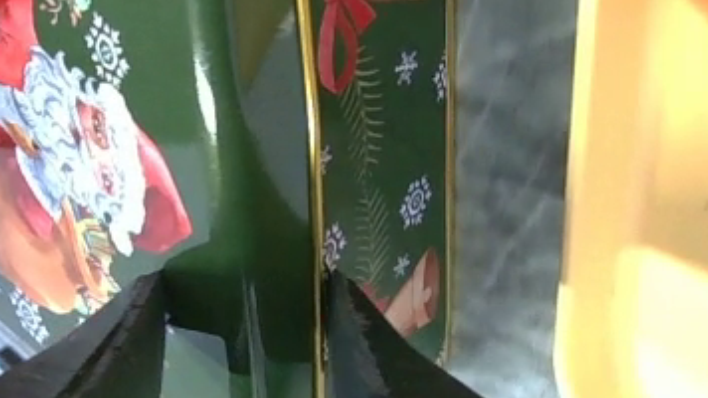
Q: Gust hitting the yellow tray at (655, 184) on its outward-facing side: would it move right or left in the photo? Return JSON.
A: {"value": "left"}
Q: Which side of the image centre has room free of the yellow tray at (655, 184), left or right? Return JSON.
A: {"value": "left"}
